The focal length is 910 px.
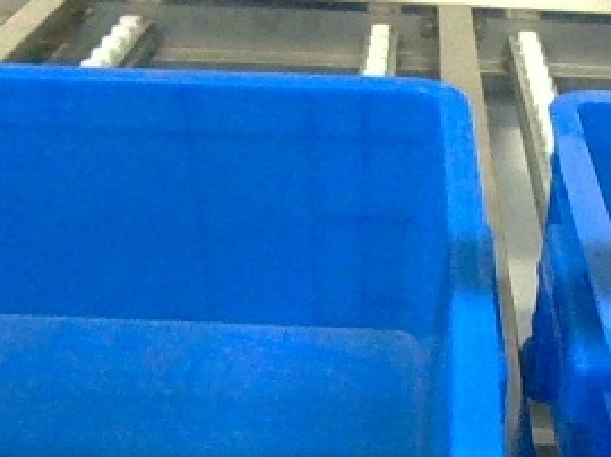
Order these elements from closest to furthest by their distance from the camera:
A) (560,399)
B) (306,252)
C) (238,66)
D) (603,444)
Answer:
(603,444) < (560,399) < (306,252) < (238,66)

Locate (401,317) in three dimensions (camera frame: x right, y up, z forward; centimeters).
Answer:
(5.8, -5.5, 55.1)

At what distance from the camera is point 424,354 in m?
0.538

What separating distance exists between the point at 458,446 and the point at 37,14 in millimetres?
917

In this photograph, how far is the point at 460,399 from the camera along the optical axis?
0.893 ft

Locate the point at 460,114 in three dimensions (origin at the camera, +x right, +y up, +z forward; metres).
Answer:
(0.077, 0.056, 0.457)

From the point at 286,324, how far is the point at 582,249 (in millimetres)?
253

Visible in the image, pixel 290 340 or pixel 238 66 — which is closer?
pixel 290 340

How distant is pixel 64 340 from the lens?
0.565 m

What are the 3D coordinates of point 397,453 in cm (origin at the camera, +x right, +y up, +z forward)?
(4.8, -12.1, 47.5)

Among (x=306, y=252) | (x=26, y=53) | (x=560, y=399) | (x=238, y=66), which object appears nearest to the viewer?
(x=560, y=399)

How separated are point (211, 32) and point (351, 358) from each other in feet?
2.276

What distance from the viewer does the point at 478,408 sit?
0.879 ft

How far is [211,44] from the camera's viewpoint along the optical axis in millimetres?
1152

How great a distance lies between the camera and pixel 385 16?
3.668 feet

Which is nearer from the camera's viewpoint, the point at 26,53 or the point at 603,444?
the point at 603,444

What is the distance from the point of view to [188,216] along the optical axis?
0.532 metres

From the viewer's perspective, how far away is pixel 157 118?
500 millimetres

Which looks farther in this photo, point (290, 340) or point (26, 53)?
point (26, 53)

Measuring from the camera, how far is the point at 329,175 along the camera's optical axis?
0.506 metres

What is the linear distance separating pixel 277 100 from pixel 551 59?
2.336ft

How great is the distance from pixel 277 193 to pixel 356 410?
0.128 meters

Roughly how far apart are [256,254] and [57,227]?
0.114 meters
